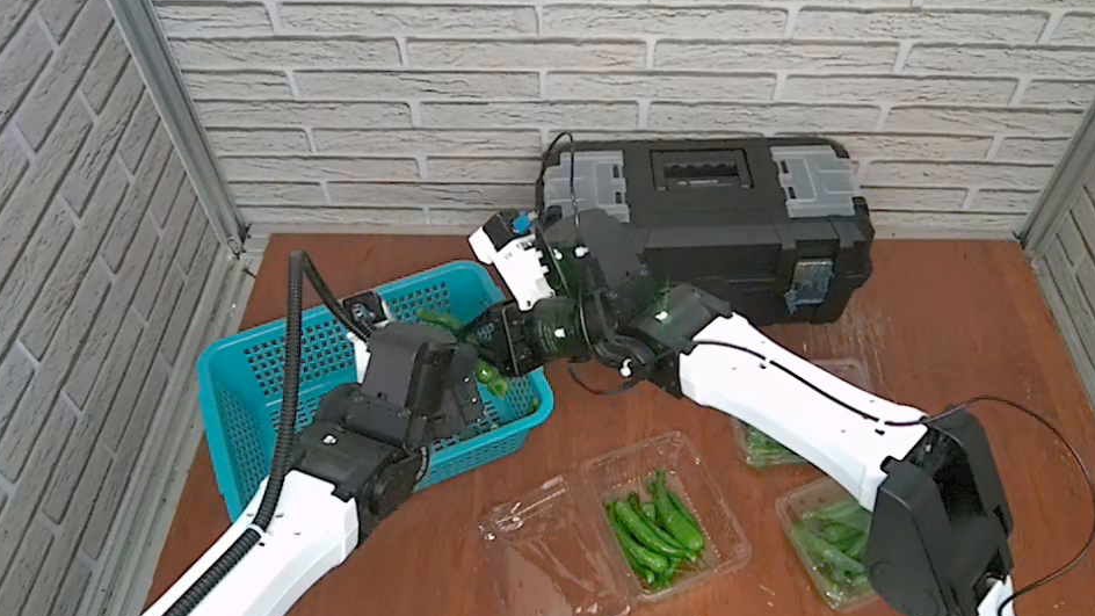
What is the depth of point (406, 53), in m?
1.055
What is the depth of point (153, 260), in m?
1.063
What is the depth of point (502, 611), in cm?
87.8
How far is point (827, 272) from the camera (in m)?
1.026
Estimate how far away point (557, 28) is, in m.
1.026
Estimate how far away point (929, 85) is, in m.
1.087
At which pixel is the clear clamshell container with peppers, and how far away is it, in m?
(585, 545), 0.960 m
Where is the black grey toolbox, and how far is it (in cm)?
(783, 223), 100.9 cm
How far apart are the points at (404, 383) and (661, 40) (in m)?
0.612
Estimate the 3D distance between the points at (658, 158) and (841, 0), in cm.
28.3
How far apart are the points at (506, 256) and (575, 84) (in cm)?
40.0
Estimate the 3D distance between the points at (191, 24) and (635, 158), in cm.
56.3
